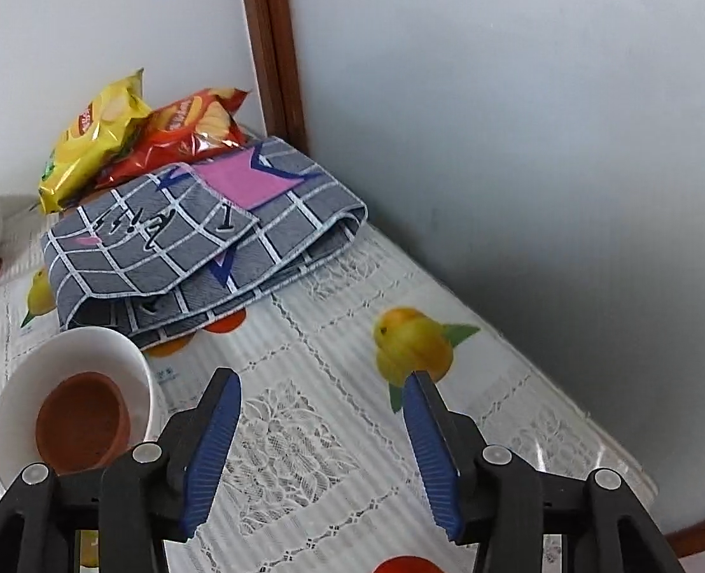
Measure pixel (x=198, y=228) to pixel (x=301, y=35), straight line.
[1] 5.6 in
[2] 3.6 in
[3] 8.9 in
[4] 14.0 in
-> 4
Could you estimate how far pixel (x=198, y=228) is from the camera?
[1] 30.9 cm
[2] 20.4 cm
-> 1
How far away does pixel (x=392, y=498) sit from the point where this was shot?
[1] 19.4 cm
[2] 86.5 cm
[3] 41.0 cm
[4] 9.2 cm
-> 1
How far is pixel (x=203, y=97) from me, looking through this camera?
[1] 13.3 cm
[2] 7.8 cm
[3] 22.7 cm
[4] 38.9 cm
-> 4
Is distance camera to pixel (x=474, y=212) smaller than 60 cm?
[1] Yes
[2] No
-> 1
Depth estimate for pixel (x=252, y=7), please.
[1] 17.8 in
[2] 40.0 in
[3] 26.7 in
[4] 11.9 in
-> 1
